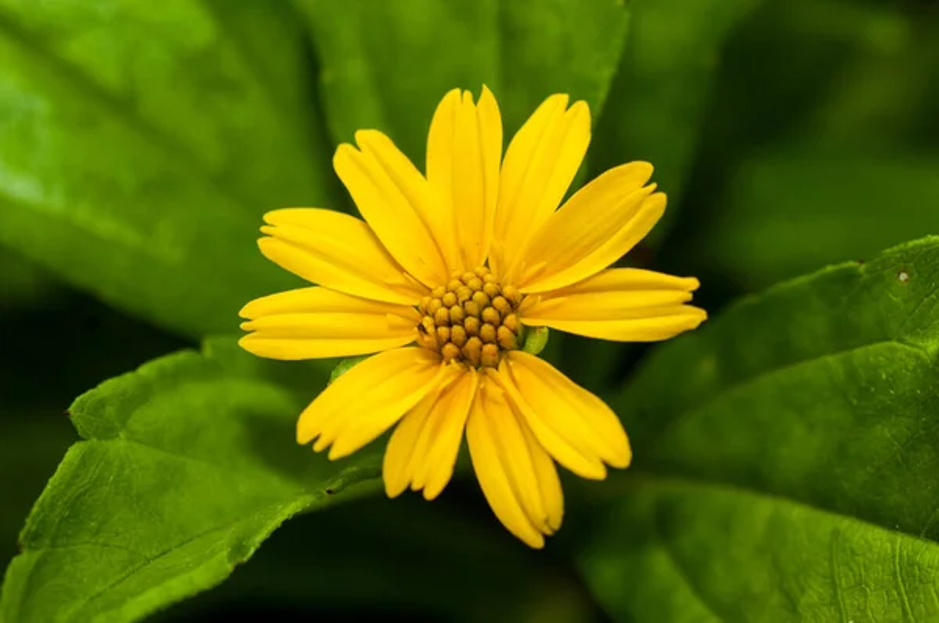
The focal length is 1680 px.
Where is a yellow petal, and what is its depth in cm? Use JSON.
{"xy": [537, 174], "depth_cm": 10.7}
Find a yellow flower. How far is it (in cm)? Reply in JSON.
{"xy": [470, 302], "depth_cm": 10.9}
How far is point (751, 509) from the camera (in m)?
0.116
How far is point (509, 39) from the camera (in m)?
0.126
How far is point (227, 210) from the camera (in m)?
0.133
